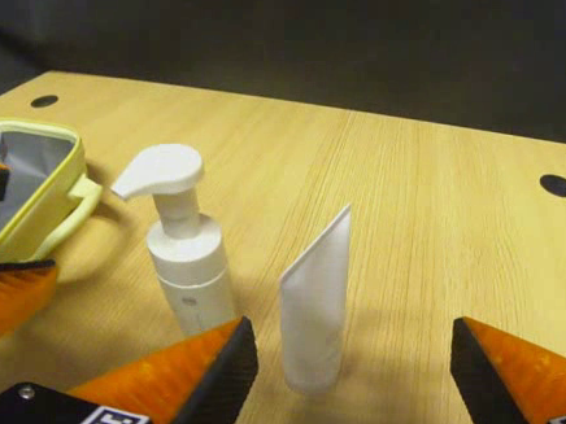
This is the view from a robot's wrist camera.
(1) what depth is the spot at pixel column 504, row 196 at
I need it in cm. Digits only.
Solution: 43.6
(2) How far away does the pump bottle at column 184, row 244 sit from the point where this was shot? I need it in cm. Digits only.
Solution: 22.0
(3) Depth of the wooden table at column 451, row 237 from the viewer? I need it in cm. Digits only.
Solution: 38.9
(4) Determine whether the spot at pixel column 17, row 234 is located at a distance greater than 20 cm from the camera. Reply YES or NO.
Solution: YES.
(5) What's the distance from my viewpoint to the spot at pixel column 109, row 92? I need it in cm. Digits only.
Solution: 64.9
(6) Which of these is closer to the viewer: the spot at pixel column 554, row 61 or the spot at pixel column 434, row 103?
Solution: spot at pixel column 554, row 61
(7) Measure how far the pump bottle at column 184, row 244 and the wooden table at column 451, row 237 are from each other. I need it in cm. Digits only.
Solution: 27.6
